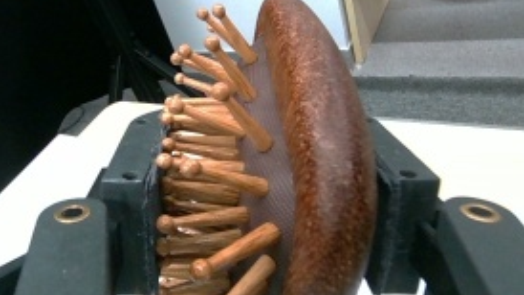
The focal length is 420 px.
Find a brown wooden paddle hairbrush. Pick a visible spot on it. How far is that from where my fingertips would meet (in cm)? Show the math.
Where the fingertips would meet: at (245, 140), depth ≈ 11.2 cm
Brown wooden paddle hairbrush: at (266, 159), depth ≈ 8.9 cm
Forward = object depth - fingertip depth = 8.9 - 11.2 = -2.3 cm
Right of the fingertips ≈ 0.3 cm
Down from the fingertips ≈ 0.3 cm
Straight-line distance = sqrt(forward^2 + right^2 + down^2) = sqrt((-2.3)^2 + 0.3^2 + 0.3^2) = 2.3 cm
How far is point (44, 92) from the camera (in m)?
1.471
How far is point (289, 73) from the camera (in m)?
0.081
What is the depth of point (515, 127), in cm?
108.0
